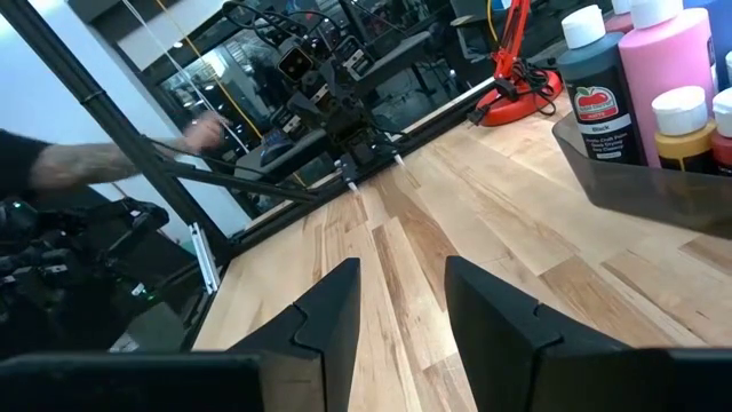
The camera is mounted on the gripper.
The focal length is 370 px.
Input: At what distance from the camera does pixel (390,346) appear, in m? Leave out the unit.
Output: 0.343
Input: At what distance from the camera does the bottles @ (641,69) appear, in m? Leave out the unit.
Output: 0.262
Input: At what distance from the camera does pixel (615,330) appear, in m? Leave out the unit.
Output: 0.246
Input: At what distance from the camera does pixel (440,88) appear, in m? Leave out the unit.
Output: 4.201
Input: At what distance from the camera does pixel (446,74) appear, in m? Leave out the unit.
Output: 4.036
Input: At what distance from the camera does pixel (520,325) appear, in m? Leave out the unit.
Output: 0.065
